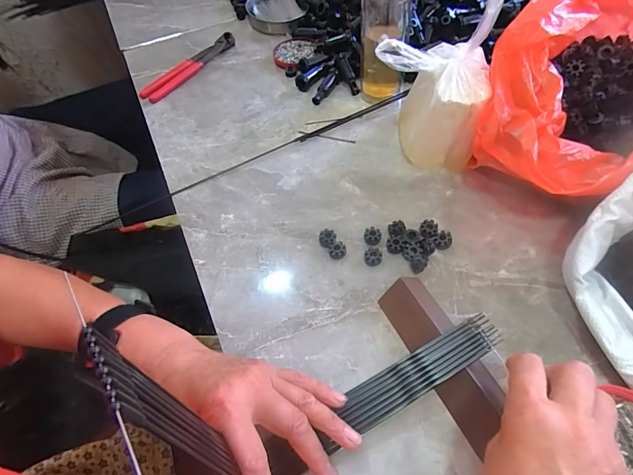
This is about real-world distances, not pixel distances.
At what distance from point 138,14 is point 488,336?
909 millimetres

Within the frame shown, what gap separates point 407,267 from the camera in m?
0.398

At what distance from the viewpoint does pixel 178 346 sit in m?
0.331

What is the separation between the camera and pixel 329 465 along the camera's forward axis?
0.932ft

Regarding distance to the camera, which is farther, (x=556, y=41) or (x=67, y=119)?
(x=67, y=119)

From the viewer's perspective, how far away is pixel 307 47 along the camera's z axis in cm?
65.9

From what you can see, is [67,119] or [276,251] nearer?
[276,251]

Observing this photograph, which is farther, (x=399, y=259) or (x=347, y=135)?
(x=347, y=135)

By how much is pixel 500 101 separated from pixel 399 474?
0.364 m

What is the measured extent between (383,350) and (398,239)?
0.394 feet

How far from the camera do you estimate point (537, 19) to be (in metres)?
0.384

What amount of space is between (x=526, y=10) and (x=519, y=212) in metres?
0.216

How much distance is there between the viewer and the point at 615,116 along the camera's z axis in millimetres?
399

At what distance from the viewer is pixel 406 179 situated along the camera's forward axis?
1.541 ft

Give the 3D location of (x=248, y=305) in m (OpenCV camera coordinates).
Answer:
(-0.070, 0.071, 0.391)

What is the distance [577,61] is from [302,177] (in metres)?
0.361

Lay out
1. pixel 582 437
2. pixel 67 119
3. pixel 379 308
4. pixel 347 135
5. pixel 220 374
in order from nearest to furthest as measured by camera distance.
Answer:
pixel 582 437 → pixel 220 374 → pixel 379 308 → pixel 347 135 → pixel 67 119

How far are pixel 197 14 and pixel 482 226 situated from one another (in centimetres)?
71.7

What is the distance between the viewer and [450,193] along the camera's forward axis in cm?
45.0

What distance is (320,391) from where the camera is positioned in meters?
0.308

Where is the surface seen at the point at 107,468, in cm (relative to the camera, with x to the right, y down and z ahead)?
(-24.2, 26.8, 44.5)

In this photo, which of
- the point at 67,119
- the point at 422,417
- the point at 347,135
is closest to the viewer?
the point at 422,417

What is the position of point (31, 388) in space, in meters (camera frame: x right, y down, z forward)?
(-0.847, 0.450, 1.148)
